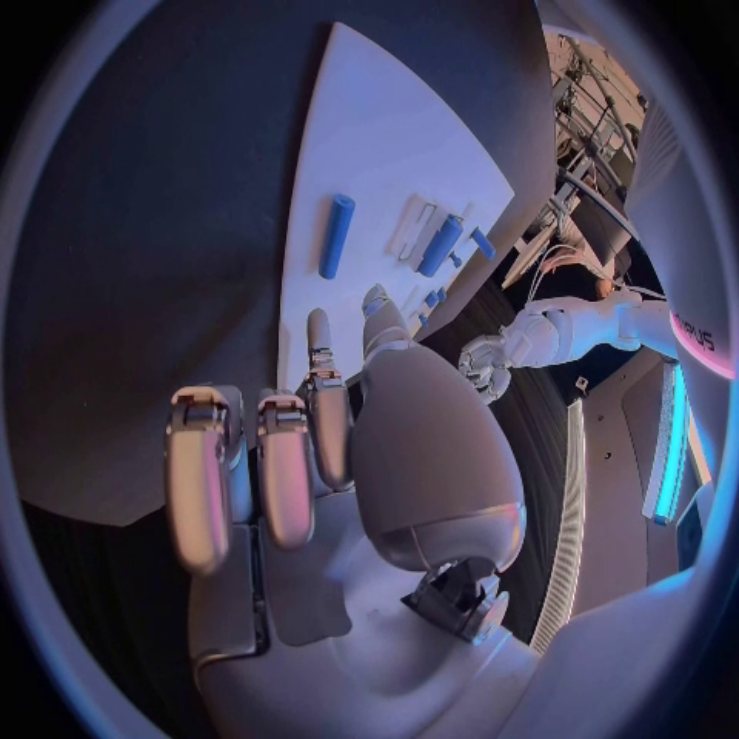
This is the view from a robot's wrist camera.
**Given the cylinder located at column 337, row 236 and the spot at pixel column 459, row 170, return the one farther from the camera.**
the spot at pixel column 459, row 170

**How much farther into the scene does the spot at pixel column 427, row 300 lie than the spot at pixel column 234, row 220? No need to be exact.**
~27 cm

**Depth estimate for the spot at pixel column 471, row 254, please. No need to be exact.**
~35 cm

